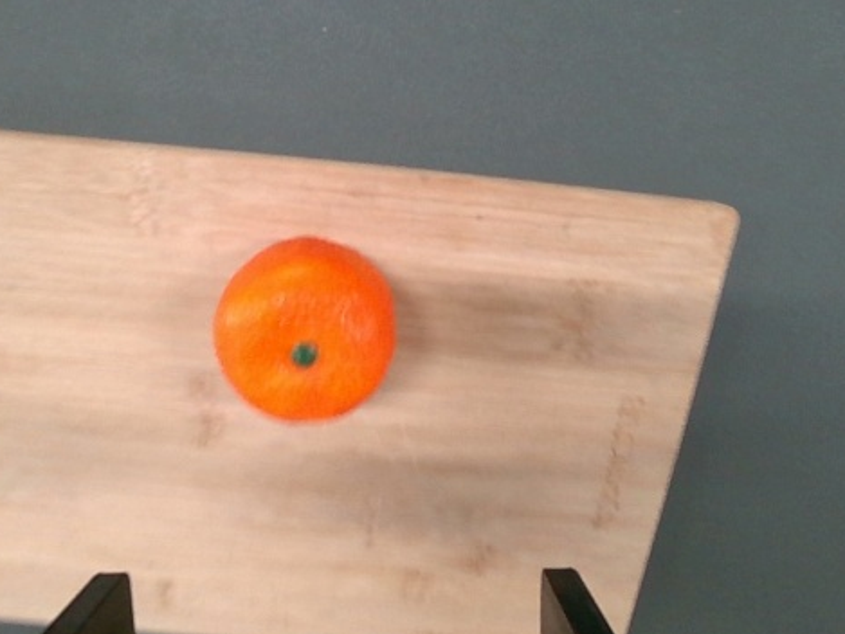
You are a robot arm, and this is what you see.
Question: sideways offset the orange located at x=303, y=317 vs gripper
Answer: left: 1.7 cm

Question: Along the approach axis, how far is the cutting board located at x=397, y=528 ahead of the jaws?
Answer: approx. 16.4 cm

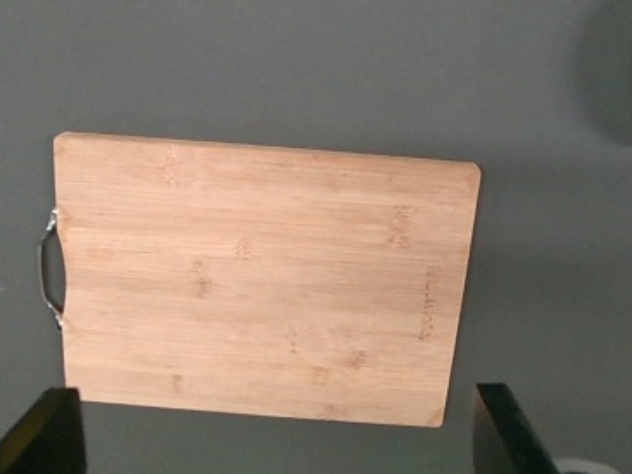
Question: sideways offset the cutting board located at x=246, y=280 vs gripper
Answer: left: 5.3 cm

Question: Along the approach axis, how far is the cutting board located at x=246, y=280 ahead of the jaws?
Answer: approx. 37.8 cm

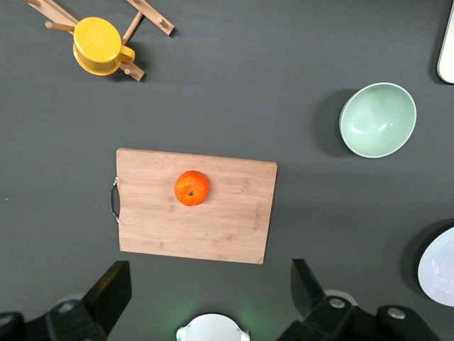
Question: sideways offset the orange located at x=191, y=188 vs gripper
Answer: left: 6.1 cm

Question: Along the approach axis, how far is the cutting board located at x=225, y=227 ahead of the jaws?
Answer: approx. 43.4 cm

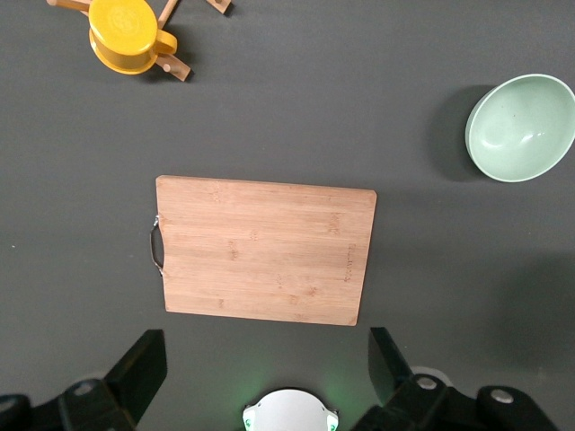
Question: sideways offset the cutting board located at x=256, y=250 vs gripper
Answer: left: 4.4 cm

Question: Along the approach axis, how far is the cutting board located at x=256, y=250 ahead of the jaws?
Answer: approx. 39.0 cm

